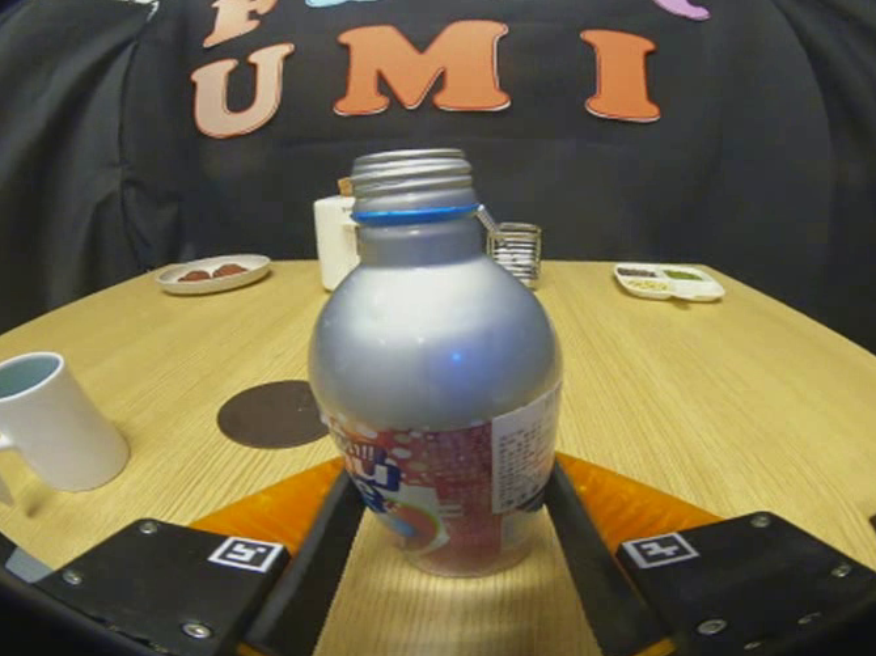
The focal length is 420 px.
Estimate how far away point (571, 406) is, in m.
0.313
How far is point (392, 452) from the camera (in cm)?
9.9
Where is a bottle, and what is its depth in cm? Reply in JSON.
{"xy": [432, 356], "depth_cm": 9.2}
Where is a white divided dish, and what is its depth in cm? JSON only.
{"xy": [654, 280], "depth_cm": 58.8}
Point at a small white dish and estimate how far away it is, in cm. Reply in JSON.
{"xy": [199, 265], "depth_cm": 79.5}
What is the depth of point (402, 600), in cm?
14.3
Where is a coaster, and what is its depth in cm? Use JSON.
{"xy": [269, 418], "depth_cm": 30.3}
